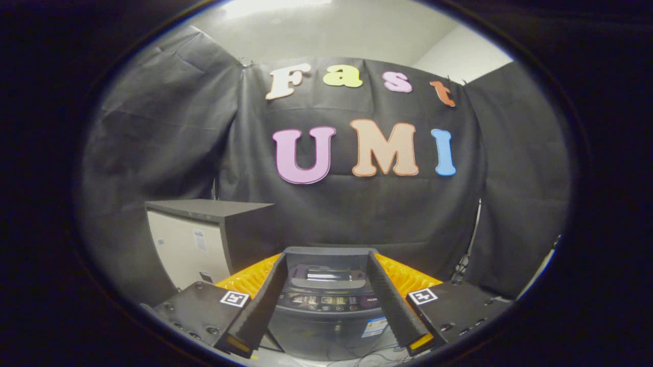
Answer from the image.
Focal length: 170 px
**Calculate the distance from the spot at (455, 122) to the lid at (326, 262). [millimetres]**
1169

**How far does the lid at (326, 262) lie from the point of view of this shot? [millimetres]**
559

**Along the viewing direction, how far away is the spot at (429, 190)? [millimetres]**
769

